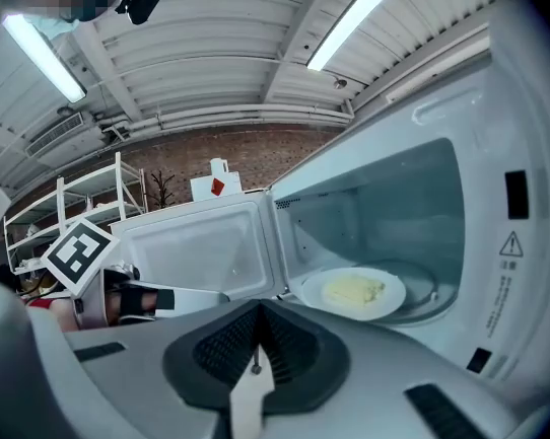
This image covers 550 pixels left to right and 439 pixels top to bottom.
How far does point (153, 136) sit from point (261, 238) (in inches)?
95.44

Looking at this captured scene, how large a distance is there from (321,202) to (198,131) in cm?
227.9

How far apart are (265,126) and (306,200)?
2.361 metres

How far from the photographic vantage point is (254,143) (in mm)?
2120

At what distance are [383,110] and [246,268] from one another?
300mm

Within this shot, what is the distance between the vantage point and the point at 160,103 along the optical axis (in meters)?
1.432

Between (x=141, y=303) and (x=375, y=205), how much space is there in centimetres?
45.7

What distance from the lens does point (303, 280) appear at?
0.971 ft

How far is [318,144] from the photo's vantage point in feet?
8.143

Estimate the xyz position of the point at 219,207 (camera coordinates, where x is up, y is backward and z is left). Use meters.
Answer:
(0.023, -0.273, 0.103)

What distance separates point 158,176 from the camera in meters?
1.661

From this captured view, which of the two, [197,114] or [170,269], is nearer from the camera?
[170,269]

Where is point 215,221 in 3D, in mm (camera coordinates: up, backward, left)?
(-4, -273, 111)

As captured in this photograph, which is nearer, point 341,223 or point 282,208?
point 282,208

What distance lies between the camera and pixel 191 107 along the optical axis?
174.7 cm

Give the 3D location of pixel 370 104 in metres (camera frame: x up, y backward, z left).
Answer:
(1.936, -2.061, -1.670)

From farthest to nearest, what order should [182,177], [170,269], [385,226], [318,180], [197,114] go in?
[182,177], [197,114], [385,226], [170,269], [318,180]

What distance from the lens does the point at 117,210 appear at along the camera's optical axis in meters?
1.155

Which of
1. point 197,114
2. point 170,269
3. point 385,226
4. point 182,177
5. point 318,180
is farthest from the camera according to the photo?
point 182,177

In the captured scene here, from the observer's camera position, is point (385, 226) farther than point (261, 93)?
No

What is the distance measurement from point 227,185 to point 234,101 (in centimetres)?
152.5

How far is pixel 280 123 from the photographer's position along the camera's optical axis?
228.2 centimetres

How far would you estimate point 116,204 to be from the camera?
1025mm
